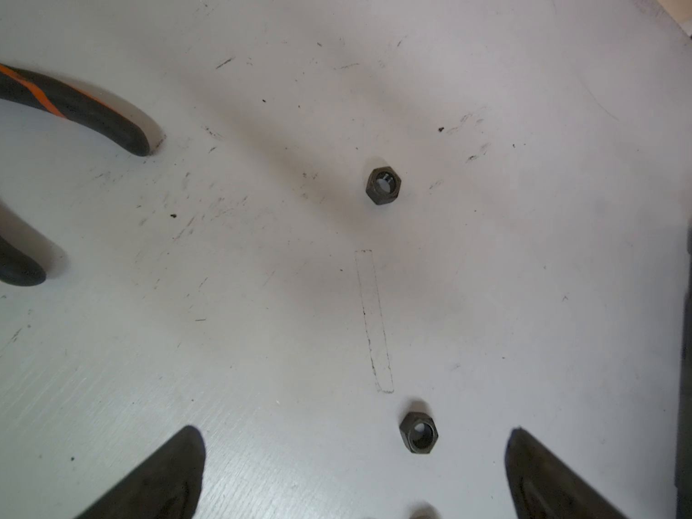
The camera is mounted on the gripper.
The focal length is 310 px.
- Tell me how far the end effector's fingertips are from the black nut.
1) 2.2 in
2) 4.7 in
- 2)
